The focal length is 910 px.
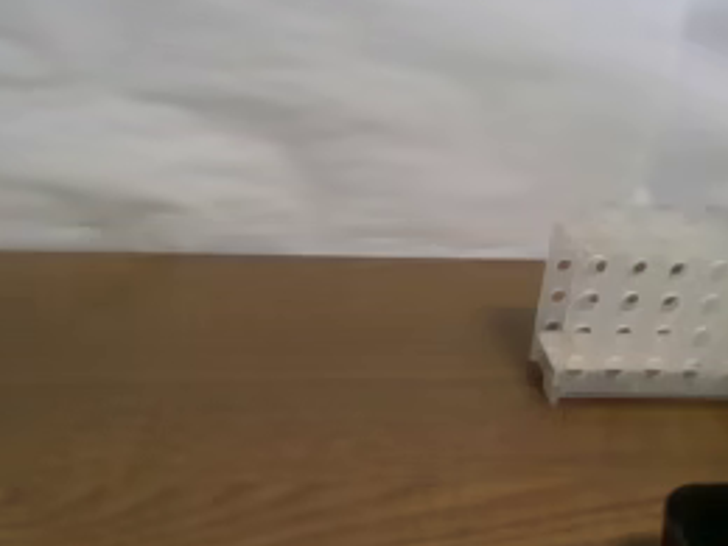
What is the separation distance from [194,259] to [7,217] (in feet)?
0.411

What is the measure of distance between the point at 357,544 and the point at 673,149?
0.402 meters

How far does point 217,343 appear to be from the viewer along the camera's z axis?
20.35 inches

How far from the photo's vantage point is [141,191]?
24.03 inches

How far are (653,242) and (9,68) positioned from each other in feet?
1.290

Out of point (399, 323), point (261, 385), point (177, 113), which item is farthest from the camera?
point (177, 113)

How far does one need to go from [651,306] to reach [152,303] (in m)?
0.291

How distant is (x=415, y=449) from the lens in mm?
432

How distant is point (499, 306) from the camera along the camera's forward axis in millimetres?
586

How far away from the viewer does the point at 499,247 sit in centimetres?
65.7

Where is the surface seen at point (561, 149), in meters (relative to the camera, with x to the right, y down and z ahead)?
(0.135, -0.083, 0.630)

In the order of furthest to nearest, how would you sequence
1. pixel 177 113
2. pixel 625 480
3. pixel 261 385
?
pixel 177 113 > pixel 261 385 > pixel 625 480

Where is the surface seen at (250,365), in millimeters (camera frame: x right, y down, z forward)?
(-62, 51, 496)

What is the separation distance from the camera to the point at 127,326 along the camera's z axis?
0.527 m

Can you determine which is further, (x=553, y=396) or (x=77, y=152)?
(x=77, y=152)

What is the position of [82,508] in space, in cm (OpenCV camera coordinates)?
(-11.9, 10.0, 37.7)

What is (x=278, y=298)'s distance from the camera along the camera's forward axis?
57.2cm

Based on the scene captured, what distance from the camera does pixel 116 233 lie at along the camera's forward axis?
2.037 feet

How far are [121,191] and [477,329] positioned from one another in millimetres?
251

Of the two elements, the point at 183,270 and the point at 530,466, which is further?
the point at 183,270

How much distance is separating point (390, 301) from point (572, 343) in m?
0.141

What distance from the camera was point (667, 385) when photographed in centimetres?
49.3

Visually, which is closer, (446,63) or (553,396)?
(553,396)
